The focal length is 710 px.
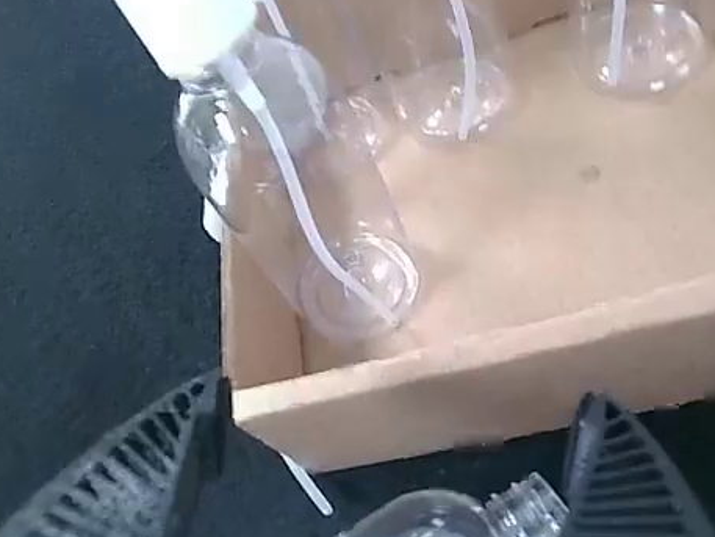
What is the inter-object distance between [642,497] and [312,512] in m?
0.14

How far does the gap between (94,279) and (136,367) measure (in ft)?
0.16

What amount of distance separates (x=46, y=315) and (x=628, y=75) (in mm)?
246

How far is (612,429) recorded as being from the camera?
0.11 meters

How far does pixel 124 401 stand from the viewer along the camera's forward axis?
0.26 m

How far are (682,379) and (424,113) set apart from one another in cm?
14.5

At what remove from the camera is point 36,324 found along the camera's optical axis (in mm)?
290

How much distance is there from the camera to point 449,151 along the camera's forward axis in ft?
0.92

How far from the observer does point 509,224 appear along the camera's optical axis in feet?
0.84

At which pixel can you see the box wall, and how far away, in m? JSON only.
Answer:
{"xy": [507, 359], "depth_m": 0.165}

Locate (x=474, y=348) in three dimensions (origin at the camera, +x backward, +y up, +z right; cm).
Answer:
(-16.7, -1.8, 2.7)

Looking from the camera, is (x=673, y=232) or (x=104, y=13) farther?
(x=104, y=13)

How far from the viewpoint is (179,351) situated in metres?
0.26

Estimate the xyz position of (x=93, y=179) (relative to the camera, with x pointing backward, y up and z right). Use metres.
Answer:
(-0.313, 0.040, -0.119)

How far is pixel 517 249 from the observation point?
25.2 cm

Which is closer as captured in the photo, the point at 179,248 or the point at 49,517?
the point at 49,517

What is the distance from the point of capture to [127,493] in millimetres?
96

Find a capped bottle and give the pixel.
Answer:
(290, 187)

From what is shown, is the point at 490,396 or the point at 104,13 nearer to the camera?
the point at 490,396
